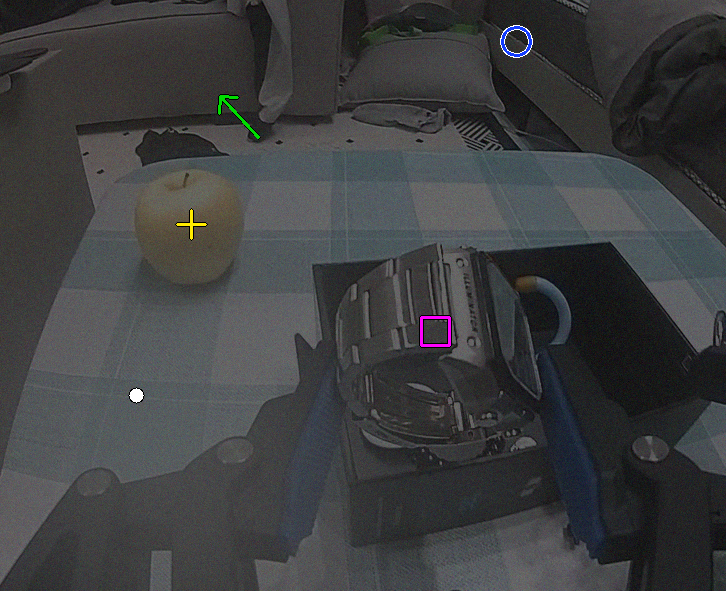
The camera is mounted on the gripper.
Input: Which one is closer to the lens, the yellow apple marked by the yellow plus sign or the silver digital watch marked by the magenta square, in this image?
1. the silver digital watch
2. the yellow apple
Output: 1.
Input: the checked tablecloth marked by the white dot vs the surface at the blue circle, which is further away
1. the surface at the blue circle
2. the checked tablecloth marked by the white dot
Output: 1.
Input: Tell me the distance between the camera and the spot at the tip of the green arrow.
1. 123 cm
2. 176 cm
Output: 1.
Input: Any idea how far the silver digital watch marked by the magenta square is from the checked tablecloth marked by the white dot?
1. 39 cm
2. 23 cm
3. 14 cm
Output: 2.
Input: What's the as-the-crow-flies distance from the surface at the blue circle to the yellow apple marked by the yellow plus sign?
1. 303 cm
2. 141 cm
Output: 2.
